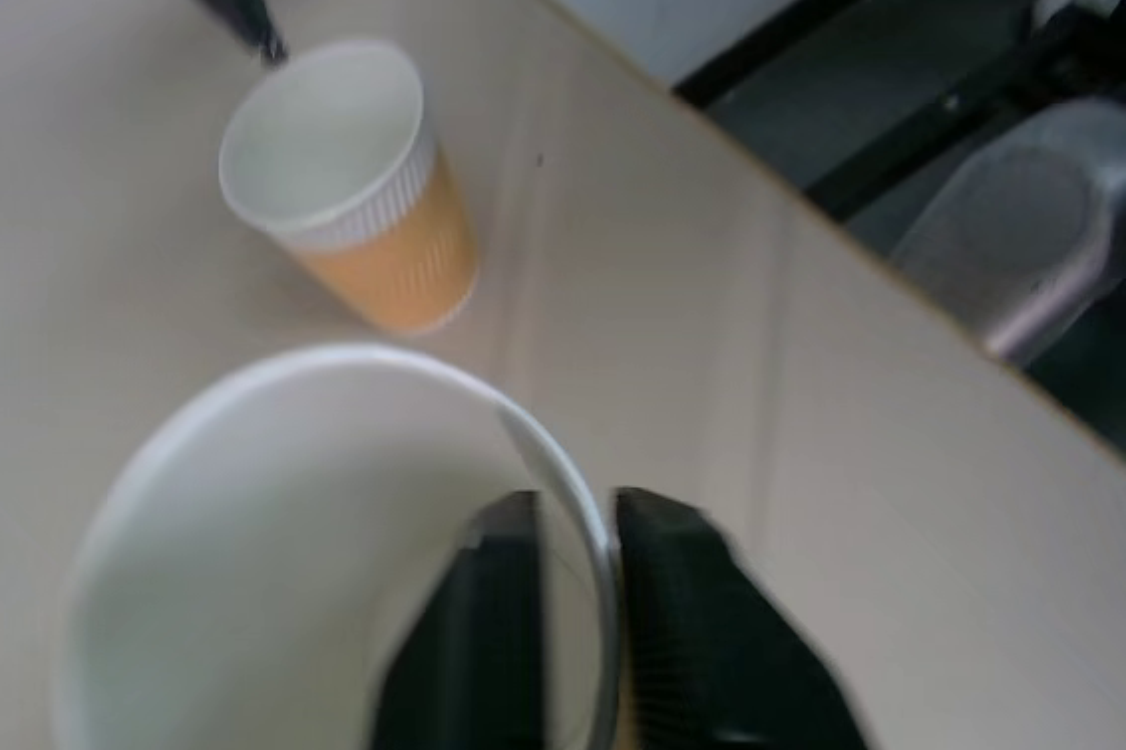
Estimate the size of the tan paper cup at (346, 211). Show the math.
Actual size ≈ 9.7 cm
Edges: (295, 57), (385, 327)
Size in the image = √((385 − 295)² + (327 − 57)²) = 285 px
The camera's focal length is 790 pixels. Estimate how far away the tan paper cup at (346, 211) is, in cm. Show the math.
Distance = focal length × actual size ÷ size in the image = 790 × 9.7 ÷ 285 = 26.9 cm
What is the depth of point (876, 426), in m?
0.249
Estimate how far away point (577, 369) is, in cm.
28.4
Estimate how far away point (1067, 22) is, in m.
1.009
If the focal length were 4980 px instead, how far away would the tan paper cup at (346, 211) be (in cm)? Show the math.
Distance = focal length × actual size ÷ size in the image = 4980 × 9.7 ÷ 285 = 169.5 cm
